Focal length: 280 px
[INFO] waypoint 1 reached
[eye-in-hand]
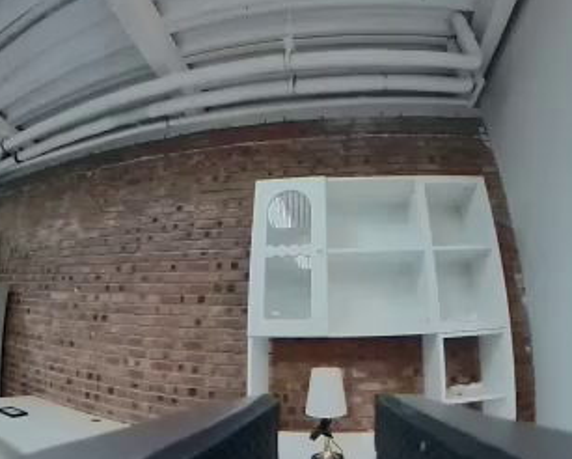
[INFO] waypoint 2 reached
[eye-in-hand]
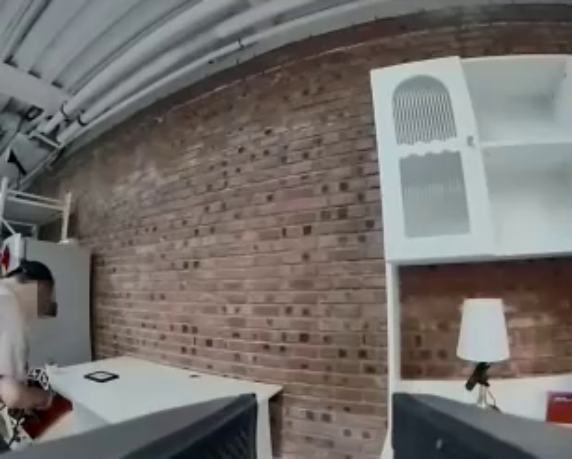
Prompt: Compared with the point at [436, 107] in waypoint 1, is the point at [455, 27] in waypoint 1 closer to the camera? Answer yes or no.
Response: Yes.

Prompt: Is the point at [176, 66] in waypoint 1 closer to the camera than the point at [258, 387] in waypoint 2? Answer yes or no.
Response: No.

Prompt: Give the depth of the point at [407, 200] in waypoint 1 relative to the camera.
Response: 1.28 m.

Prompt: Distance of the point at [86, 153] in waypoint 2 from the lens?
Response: 2.41 m.

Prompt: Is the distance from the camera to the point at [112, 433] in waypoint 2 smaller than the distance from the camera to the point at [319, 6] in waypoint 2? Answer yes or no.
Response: Yes.

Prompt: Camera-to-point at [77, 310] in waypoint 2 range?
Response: 1.79 m.

